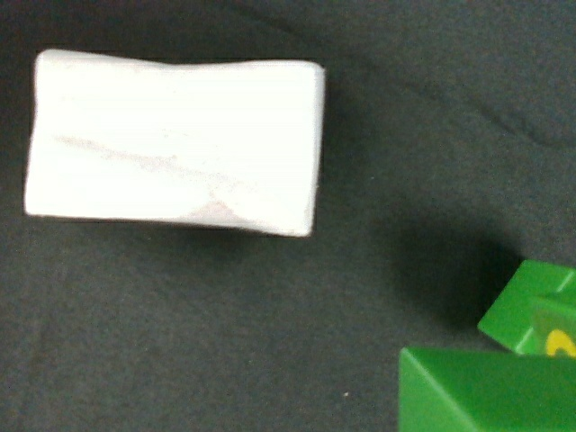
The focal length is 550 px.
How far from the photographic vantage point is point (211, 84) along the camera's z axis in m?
0.177

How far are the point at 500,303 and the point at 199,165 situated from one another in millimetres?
118

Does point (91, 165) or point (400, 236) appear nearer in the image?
point (91, 165)

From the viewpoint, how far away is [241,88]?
0.176 metres

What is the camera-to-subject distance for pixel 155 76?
181 millimetres

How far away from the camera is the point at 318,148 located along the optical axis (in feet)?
0.608

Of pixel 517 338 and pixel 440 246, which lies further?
pixel 440 246

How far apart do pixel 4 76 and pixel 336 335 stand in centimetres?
15.8

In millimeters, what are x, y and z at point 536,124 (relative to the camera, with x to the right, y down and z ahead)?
(91, -34, 204)

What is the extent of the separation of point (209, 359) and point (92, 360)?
4.4 cm

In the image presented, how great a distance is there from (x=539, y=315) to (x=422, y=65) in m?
0.099

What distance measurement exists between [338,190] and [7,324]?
0.135 meters

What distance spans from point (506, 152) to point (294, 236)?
0.276 ft

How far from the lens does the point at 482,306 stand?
20.4 centimetres

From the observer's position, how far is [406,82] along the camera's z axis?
0.205 meters

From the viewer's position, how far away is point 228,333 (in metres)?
0.206

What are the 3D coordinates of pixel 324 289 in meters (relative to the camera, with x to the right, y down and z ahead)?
(0.013, 0.027, 0.206)

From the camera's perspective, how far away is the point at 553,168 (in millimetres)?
204

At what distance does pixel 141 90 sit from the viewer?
0.181 meters

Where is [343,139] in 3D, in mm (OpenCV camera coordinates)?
(20, -29, 205)
